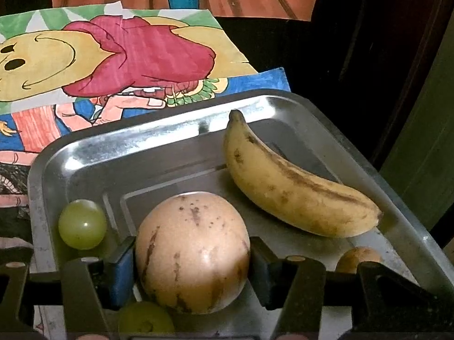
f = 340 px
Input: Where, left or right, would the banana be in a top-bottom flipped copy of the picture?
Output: Right
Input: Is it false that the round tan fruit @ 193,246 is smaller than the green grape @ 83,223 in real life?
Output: Yes
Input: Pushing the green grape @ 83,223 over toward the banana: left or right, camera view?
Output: Right
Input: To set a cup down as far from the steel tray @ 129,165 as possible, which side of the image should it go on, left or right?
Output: Right
